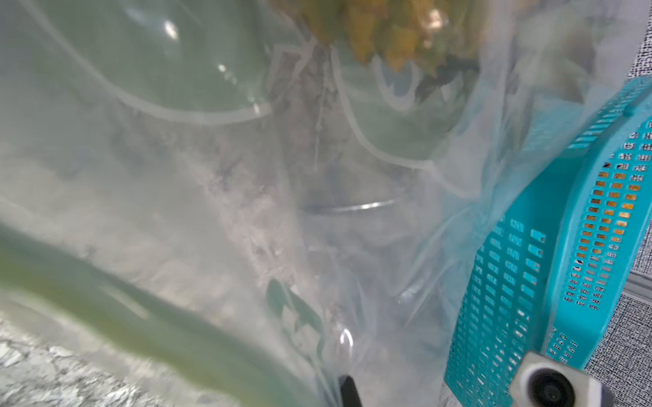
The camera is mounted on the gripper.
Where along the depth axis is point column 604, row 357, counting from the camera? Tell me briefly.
It's roughly 24.1 in from the lens.
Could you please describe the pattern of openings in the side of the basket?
Rows of small rectangular holes
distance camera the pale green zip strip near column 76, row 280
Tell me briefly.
Looks like 4.7 in.
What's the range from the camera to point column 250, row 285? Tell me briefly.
Roughly 6.6 in.
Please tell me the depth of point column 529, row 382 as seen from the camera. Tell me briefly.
Point column 529, row 382 sits about 5.8 in away.
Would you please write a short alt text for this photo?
A close-up view of clear plastic with green printed shapes, next to a turquoise basket on a speckled surface.
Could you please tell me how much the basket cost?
I'm sorry, but the basket's price can't be told from this photo.
